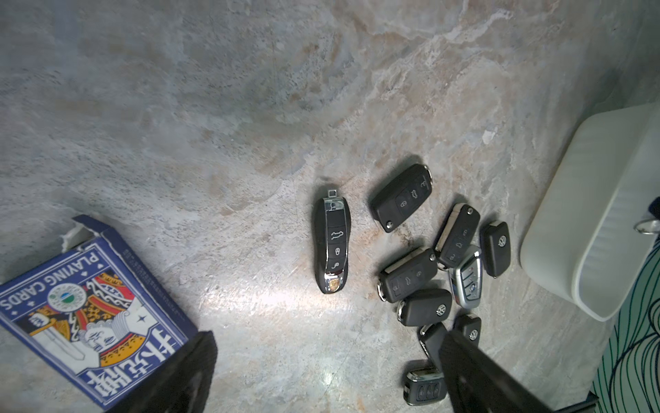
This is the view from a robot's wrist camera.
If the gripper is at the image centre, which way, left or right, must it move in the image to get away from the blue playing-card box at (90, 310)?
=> right
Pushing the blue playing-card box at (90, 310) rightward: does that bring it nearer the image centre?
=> yes
